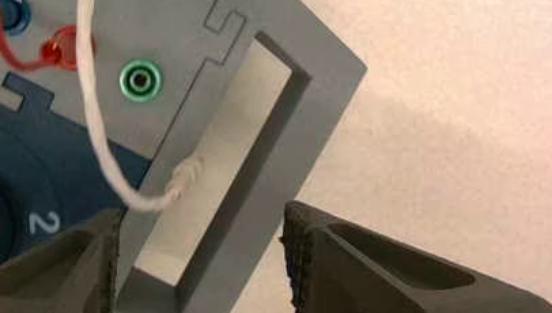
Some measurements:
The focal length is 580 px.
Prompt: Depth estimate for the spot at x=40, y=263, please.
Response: 9.5 cm

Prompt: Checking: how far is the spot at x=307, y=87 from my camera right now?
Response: 18.7 cm

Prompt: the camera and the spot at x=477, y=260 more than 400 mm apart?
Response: no

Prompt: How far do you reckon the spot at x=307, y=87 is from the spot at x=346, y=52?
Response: 1.6 cm

